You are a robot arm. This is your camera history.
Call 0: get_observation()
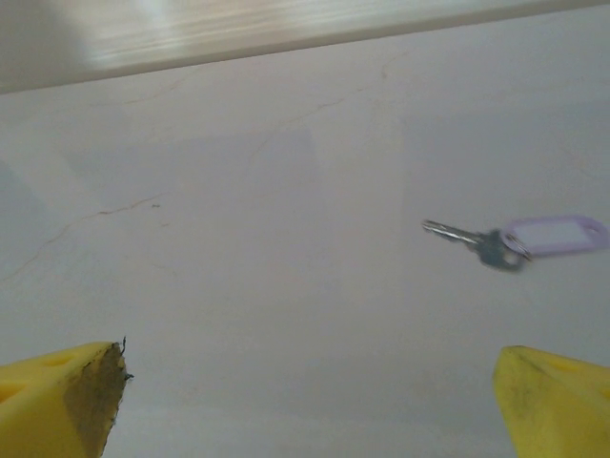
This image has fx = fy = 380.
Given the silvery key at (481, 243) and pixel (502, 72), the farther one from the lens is pixel (502, 72).
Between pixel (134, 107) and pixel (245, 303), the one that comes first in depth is pixel (245, 303).
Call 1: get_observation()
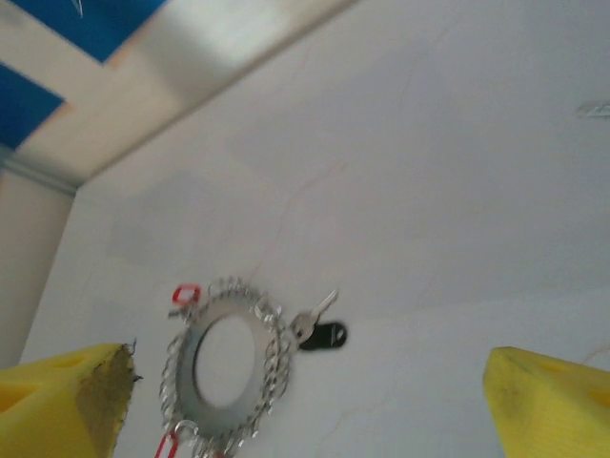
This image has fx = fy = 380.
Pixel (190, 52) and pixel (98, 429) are fifty-seven centimetres apart.
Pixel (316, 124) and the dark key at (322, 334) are twenty-two centimetres apart.
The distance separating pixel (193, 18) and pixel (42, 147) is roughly forty-eight centimetres.
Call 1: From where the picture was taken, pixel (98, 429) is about eight centimetres away.
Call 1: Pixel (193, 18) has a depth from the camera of fifty-one centimetres.
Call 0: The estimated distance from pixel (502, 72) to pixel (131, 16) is forty centimetres.
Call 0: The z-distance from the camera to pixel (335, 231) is twenty-two centimetres.
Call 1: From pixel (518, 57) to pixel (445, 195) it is twelve centimetres.
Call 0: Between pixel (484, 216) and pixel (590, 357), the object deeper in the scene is pixel (484, 216).
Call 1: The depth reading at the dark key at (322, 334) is thirty centimetres.
